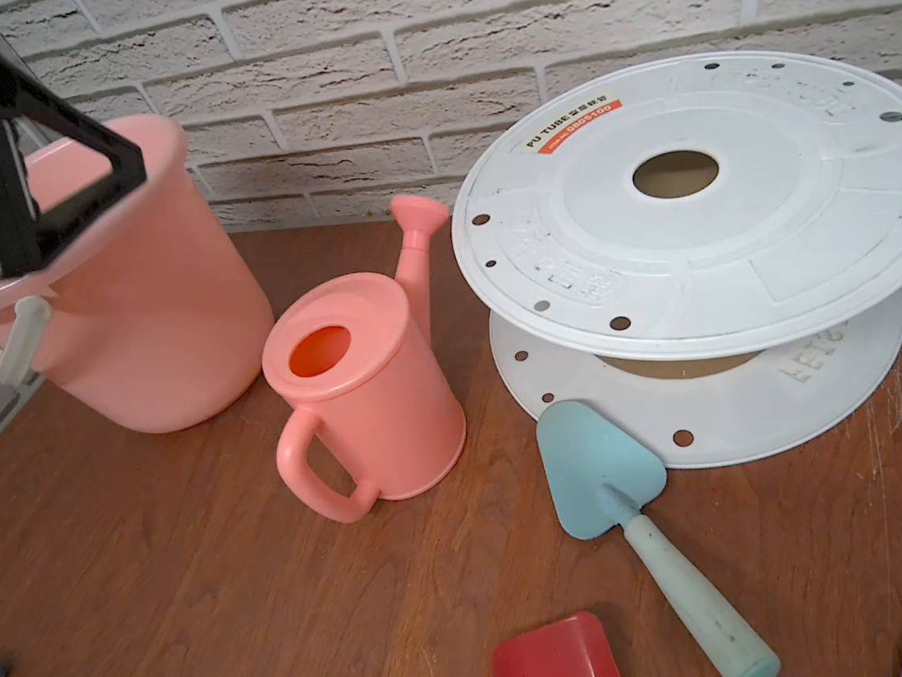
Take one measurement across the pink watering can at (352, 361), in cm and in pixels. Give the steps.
Actual size ≈ 10.1 cm
Opposite edges: (263, 369), (435, 354)
Size in pixels = sqrt((435 - 263)^2 + (369 - 354)^2) = 173 px
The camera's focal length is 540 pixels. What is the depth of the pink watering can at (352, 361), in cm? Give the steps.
Distance = focal length * actual size / size in pixels = 540 * 10.1 / 173 = 31.5 cm
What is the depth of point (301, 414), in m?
0.31
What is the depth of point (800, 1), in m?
0.41
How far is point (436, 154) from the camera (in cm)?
55.2
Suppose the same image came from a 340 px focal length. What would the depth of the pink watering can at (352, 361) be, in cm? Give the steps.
Distance = focal length * actual size / size in pixels = 340 * 10.1 / 173 = 19.8 cm
